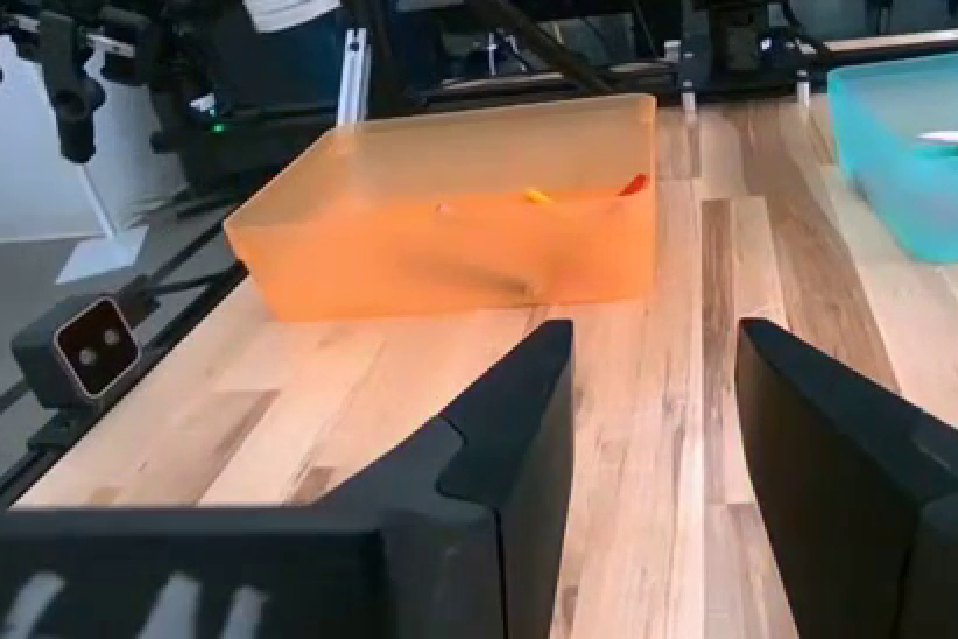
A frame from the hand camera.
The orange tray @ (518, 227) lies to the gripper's left.
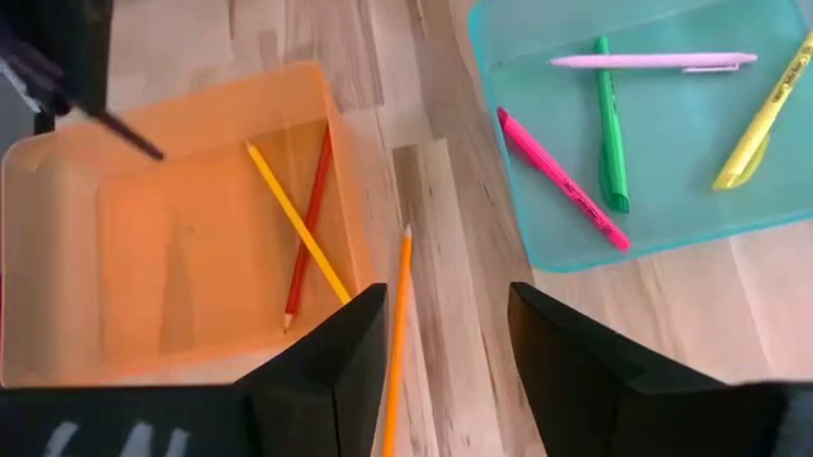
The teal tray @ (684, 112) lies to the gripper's right.
